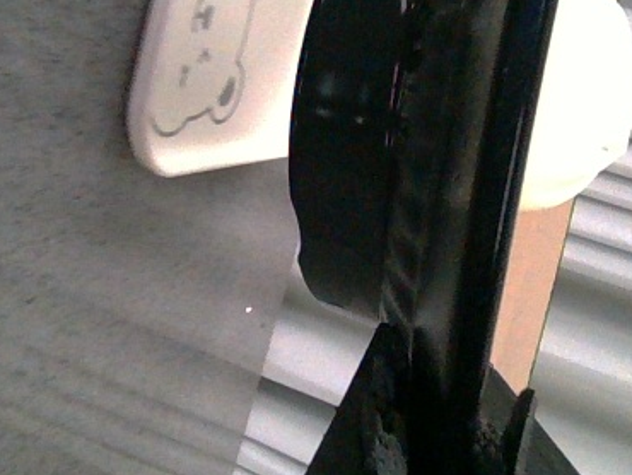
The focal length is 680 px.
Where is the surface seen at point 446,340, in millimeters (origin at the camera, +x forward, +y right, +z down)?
(73, 14, 11)

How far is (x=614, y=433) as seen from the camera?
0.58 m

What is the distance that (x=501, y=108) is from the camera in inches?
2.57

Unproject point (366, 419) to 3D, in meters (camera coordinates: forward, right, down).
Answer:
(0.077, 0.006, 0.020)

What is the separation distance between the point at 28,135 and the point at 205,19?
10.4 cm

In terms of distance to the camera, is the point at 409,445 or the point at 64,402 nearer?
the point at 409,445

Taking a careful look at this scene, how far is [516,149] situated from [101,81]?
225 millimetres

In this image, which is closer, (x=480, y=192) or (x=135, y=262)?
(x=480, y=192)

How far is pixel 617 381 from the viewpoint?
0.57 m

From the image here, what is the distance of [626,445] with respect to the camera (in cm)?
58.0

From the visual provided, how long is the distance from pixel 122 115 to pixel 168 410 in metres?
0.24

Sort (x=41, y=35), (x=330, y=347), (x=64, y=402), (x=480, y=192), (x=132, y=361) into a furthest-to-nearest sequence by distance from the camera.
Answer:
(x=330, y=347) > (x=132, y=361) > (x=64, y=402) > (x=41, y=35) > (x=480, y=192)

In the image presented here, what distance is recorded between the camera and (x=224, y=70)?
1.106 feet

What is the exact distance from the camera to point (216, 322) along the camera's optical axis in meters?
0.49

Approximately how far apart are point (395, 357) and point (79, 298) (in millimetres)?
243

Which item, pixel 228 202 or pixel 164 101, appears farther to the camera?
pixel 228 202

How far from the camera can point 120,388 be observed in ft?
1.24

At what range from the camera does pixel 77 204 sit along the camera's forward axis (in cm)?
27.5

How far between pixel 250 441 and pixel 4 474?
39.4 centimetres

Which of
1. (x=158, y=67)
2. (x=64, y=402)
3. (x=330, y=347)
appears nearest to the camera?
(x=158, y=67)

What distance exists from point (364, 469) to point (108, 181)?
0.24m

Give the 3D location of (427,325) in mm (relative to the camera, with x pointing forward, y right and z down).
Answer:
(79, 13, 10)

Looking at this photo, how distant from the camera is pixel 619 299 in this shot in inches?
22.31
